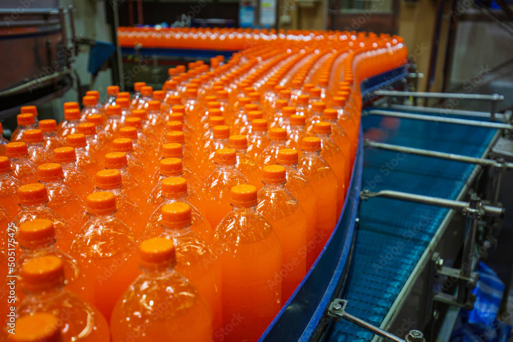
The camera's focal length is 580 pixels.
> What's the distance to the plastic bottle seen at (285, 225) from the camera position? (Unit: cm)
Roughly 68.2 centimeters from the viewpoint.
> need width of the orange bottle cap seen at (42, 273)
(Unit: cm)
3.5 centimeters, roughly.
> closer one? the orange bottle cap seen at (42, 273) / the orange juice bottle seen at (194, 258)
That would be the orange bottle cap.
